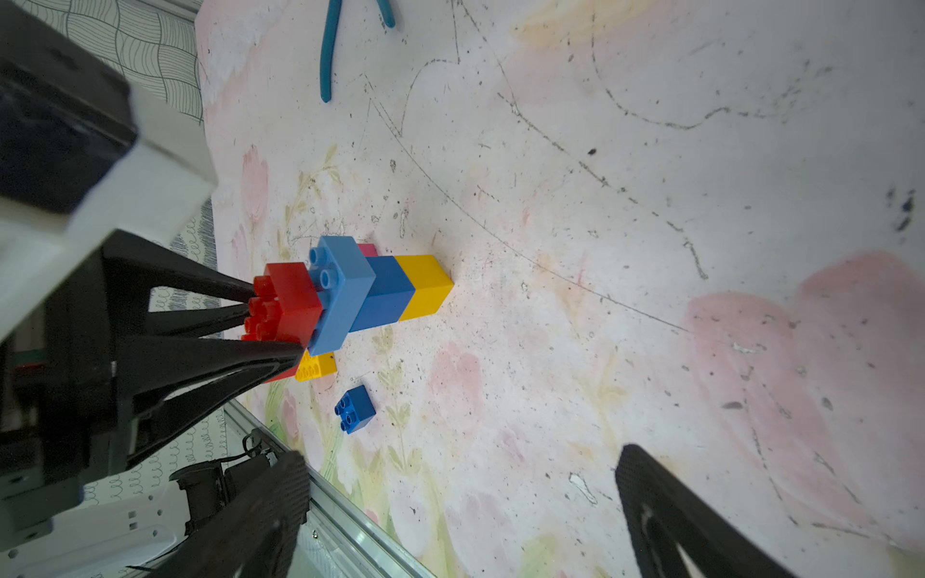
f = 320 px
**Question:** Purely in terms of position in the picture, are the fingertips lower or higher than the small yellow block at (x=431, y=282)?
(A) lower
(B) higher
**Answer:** (A) lower

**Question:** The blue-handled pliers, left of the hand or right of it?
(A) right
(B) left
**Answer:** (B) left

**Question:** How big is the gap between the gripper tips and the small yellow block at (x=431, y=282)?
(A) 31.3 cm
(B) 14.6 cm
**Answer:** (B) 14.6 cm

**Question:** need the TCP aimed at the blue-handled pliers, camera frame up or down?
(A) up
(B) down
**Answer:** (A) up

